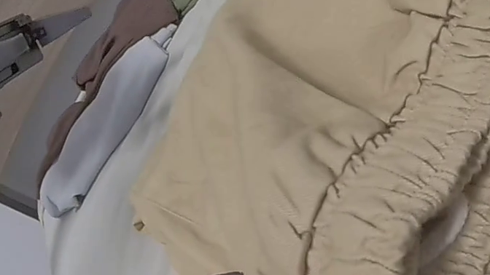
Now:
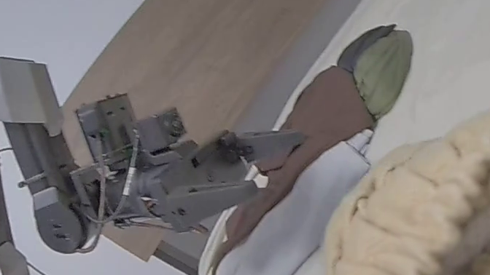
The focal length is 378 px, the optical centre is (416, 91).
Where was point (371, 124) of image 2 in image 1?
[176, 19]
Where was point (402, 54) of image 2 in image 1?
out of view
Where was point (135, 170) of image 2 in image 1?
out of view
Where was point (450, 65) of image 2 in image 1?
out of view
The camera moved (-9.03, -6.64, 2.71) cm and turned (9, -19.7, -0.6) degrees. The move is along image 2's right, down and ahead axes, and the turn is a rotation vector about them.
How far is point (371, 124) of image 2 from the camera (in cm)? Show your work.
Match in image 1: (176, 19)
Lens distortion: too large to triangulate
Depth ≈ 52.8 cm
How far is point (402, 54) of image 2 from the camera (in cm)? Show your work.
Match in image 1: out of view, so can't triangulate
Depth ≈ 58.7 cm
